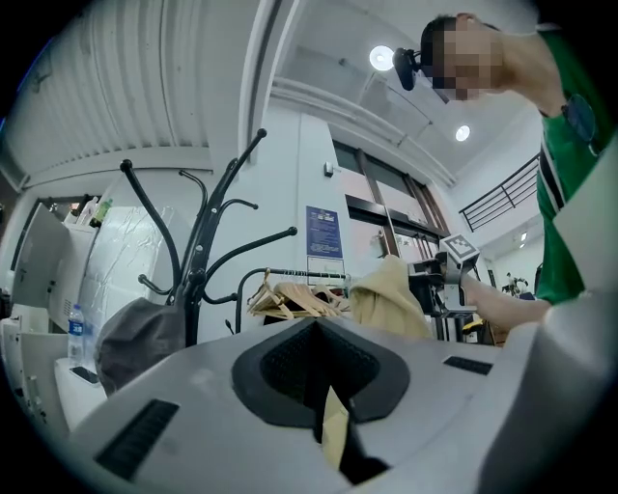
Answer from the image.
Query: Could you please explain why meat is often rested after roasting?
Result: Resting lets the juices settle back through the meat, so less is lost when it is carved.
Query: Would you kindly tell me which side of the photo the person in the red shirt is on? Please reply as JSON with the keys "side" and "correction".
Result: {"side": "right", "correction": "The shirt is green, not red."}
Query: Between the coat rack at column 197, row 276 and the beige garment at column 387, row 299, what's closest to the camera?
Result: The coat rack sits closer.
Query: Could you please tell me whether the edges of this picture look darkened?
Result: Yes, the corners fade to black around a rounded, fisheye-style view.
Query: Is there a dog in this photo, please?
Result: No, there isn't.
